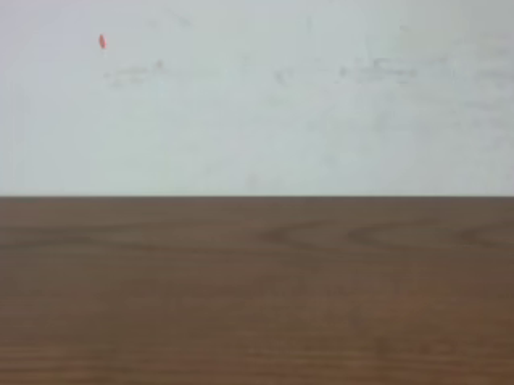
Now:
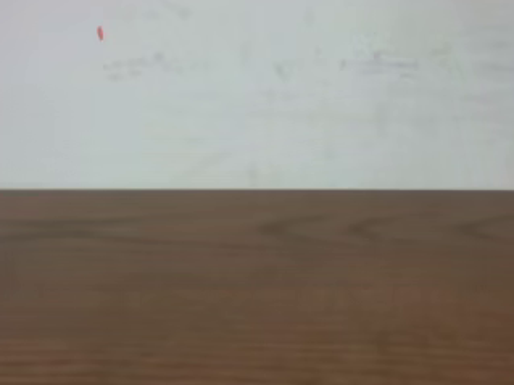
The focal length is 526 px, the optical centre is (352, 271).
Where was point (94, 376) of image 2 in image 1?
[94, 382]
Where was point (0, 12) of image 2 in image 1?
[2, 19]
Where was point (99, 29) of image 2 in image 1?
[101, 38]
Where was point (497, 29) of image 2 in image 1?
[495, 37]
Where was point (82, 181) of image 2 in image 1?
[83, 187]
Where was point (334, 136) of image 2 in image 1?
[333, 142]
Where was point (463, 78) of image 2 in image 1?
[462, 85]
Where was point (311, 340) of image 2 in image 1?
[311, 346]
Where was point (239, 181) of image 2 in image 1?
[239, 187]
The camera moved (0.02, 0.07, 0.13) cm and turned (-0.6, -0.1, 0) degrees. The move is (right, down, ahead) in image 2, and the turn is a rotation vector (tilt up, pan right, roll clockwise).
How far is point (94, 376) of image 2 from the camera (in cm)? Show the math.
In image 1: (94, 382)
Lens distortion: small
With the camera's turn undone = (94, 382) rotated by (0.6, 0.1, 0) degrees = (96, 376)
Parallax in x = 96 − 94 = 2 px, too small to triangulate
Estimated depth ≈ 34.4 cm
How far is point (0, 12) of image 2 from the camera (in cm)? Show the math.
In image 1: (2, 19)
Lens distortion: small
With the camera's turn undone = (2, 19) rotated by (0.6, 0.1, 0) degrees = (2, 12)
Parallax in x = 2 − 0 = 2 px, too small to triangulate
Estimated depth ≈ 50.6 cm
